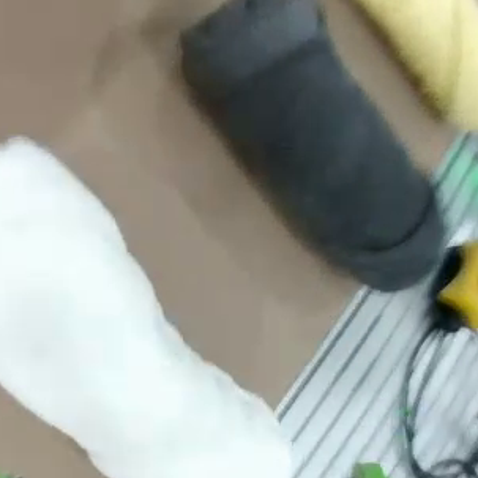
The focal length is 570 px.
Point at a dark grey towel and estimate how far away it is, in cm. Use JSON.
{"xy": [316, 133], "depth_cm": 28.5}
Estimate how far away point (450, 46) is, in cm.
35.1
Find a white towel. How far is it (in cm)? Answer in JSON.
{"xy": [87, 335], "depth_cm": 22.6}
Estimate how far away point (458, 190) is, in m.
0.652
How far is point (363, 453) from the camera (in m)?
0.591
